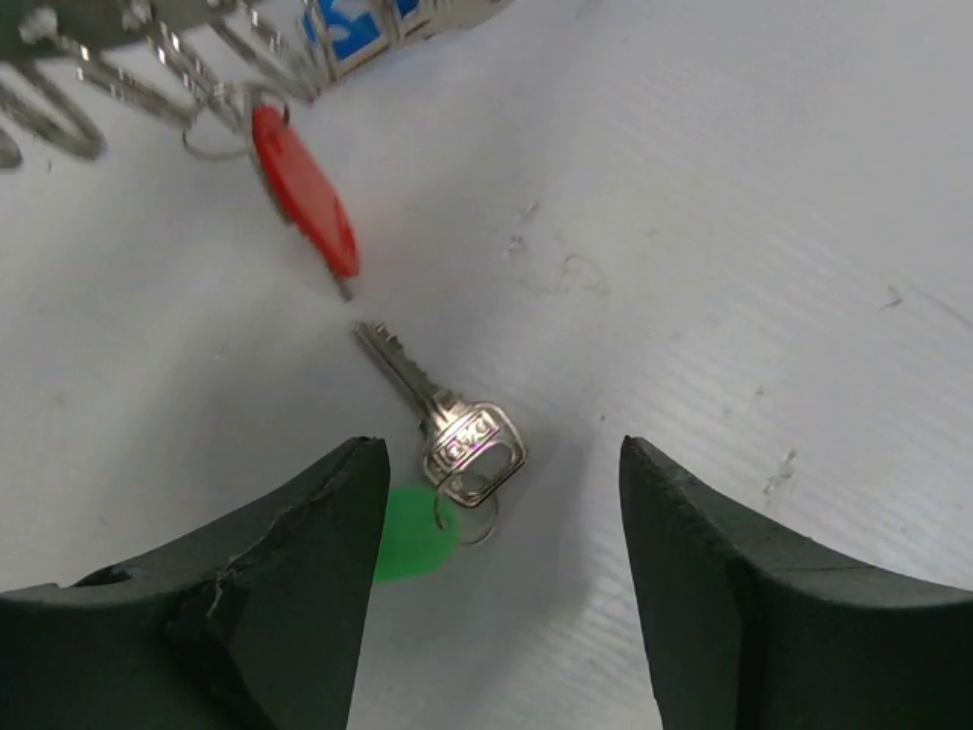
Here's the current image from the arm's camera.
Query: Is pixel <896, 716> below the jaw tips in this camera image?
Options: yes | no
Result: yes
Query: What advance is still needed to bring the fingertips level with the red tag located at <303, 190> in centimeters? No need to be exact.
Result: 5 centimeters
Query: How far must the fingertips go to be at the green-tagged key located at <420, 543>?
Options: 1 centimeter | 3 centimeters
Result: 3 centimeters
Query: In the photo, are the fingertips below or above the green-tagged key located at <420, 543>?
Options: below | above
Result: above
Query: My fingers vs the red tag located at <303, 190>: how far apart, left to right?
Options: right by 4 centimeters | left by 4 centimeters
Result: left by 4 centimeters
